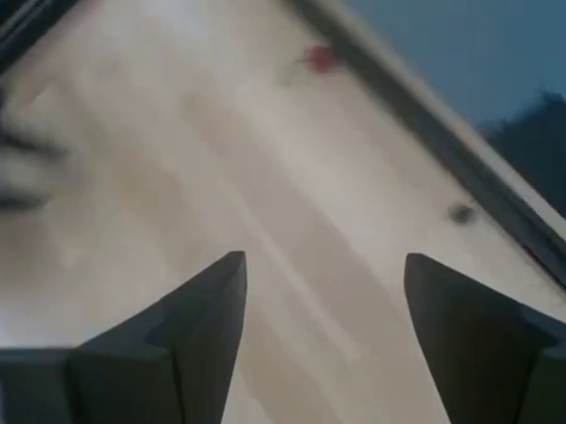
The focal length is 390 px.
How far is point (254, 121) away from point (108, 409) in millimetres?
343

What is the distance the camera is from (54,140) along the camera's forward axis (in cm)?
42.5

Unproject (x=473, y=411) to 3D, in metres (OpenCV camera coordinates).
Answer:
(0.037, 0.039, 0.074)

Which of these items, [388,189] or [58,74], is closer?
[388,189]

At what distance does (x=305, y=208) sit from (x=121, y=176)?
196 millimetres

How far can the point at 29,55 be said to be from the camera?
452 millimetres

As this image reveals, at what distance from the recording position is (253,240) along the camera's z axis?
1.133 feet

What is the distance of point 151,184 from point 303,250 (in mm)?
168

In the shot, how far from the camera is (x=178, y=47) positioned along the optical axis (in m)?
0.402

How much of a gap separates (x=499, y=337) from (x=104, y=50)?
0.474m

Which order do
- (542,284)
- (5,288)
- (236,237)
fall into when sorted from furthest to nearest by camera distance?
(5,288) → (236,237) → (542,284)

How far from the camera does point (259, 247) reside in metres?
0.342

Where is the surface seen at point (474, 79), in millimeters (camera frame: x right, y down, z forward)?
(157, -109, 310)

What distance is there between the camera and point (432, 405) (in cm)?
28.4

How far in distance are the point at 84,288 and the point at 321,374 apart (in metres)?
0.246

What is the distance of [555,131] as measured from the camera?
0.292m

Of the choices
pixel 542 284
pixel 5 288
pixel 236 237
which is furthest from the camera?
pixel 5 288

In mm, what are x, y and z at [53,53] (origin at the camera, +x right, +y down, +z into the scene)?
(-263, -183, 444)

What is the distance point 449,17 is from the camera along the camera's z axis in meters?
0.323

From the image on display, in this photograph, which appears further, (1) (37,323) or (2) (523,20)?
(1) (37,323)

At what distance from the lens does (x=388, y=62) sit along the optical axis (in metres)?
0.331

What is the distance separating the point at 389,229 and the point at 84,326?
30.4 cm

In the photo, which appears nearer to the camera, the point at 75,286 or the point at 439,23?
the point at 439,23
